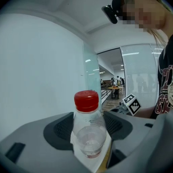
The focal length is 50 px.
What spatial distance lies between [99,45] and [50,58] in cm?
182.7

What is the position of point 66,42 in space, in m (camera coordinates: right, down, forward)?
(-0.390, -0.857, 0.777)

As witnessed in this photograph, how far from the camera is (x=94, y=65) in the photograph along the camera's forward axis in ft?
5.248

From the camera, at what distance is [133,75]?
3.897ft

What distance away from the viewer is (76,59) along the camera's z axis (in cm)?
100.3

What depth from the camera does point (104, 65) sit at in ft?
10.065

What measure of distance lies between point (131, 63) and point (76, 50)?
161.5 cm

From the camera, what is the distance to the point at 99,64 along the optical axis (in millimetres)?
2480

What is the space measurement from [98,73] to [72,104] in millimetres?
1410

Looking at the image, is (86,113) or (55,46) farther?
(55,46)

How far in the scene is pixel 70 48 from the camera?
0.859 metres

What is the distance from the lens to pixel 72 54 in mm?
925

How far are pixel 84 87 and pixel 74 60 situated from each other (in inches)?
24.72

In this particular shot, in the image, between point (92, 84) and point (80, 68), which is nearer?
point (80, 68)

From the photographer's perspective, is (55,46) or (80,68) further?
(80,68)

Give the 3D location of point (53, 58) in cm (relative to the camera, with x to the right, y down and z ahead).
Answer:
(-49.3, -41.0, 63.6)

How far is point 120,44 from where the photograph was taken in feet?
3.948
